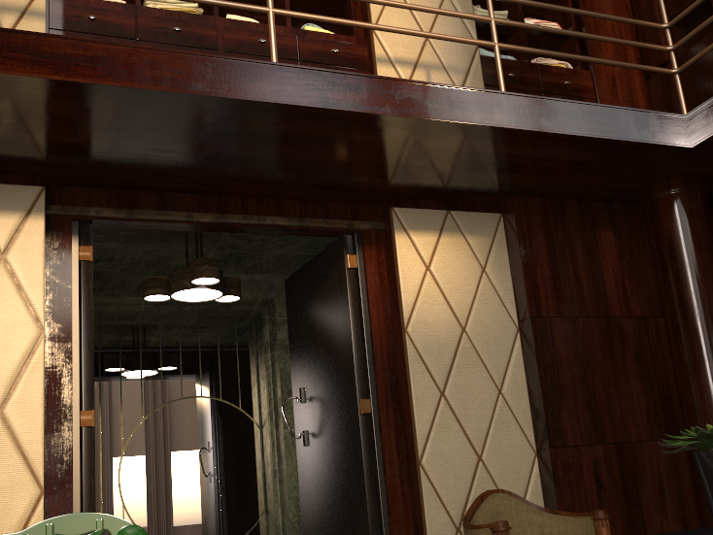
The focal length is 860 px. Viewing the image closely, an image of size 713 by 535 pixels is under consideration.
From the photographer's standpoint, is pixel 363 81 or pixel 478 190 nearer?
pixel 363 81

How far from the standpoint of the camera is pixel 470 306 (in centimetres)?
400

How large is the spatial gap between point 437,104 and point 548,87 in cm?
155

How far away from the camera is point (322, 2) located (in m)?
4.47

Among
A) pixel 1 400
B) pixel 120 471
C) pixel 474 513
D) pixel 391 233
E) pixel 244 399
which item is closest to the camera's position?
pixel 1 400

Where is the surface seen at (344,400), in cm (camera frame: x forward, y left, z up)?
(396, 6, -61)

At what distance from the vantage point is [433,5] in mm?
4463

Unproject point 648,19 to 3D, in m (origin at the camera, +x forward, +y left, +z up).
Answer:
(4.95, -1.69, 1.43)

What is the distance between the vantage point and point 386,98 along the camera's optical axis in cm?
327

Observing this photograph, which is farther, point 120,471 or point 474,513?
point 120,471

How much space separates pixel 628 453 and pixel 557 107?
1646mm

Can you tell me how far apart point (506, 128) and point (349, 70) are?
1086 millimetres

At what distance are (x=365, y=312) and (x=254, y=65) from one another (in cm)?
133

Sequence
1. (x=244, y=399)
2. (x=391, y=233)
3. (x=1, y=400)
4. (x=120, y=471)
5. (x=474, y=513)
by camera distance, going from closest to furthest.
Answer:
(x=1, y=400) < (x=474, y=513) < (x=391, y=233) < (x=120, y=471) < (x=244, y=399)

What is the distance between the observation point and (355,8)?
14.5 ft

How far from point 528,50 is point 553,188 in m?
0.75

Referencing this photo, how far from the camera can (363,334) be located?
394 centimetres

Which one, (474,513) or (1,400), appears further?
(474,513)

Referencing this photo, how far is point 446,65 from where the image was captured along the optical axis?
4.38m

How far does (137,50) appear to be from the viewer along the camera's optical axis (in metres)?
2.95

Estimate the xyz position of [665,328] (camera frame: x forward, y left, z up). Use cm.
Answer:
(410, -150, -30)

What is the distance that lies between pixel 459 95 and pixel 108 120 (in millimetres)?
1329

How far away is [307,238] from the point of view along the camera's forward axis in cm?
481
